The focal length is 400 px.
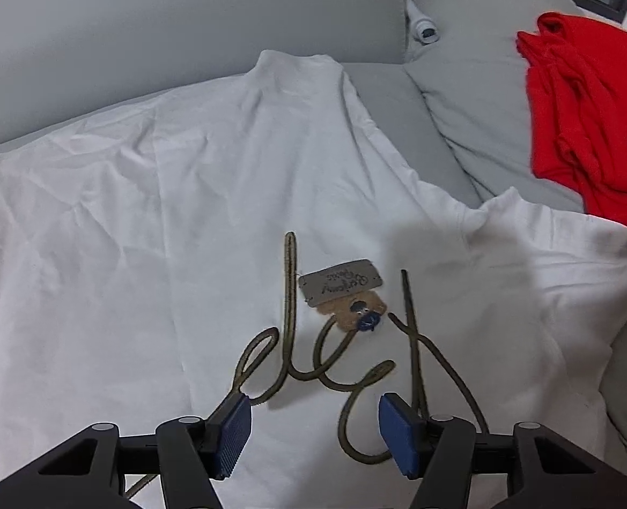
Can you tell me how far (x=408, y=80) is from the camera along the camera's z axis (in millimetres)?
443

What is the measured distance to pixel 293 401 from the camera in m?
0.18

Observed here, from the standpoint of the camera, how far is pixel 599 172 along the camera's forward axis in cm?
24.6

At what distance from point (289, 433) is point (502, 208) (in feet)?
0.75

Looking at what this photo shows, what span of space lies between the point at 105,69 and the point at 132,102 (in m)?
0.07

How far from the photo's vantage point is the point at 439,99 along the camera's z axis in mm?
403

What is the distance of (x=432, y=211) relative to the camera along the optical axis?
11.06 inches

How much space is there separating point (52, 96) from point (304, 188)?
1.289 ft

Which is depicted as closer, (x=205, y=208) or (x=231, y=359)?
(x=231, y=359)

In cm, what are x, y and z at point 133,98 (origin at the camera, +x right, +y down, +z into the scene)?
(-22.2, -20.1, 43.5)

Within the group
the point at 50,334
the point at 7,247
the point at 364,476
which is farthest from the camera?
the point at 7,247

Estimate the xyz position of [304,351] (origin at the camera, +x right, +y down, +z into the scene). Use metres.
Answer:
(-0.005, 0.051, 0.205)

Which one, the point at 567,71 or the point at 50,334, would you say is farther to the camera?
the point at 567,71

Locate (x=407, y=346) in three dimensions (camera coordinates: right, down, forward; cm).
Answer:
(5.0, 4.9, 20.3)

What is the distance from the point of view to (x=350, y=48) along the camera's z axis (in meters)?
0.47

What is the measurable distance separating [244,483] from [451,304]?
0.493 ft

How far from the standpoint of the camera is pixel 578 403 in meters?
0.18

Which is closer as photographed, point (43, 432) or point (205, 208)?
point (43, 432)

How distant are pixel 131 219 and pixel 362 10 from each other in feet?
1.29

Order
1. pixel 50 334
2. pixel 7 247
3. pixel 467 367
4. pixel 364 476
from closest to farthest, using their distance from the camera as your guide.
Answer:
pixel 364 476 → pixel 467 367 → pixel 50 334 → pixel 7 247

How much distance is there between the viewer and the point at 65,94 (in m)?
0.42

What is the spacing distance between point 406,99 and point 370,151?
0.14 metres

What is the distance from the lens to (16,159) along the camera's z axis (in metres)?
0.36
